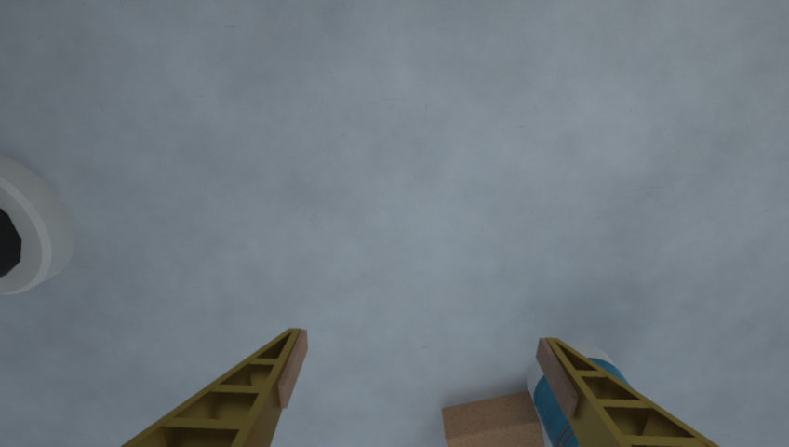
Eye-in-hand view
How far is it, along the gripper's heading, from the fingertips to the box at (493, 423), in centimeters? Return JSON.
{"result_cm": 11.6}
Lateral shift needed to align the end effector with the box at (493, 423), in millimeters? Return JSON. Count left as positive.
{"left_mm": -62}
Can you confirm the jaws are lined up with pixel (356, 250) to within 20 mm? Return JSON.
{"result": false}
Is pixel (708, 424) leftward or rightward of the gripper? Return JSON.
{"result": "right"}
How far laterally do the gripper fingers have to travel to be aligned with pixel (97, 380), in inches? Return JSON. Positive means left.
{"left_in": 9.5}
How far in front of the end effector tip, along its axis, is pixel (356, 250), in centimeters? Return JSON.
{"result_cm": 13.4}
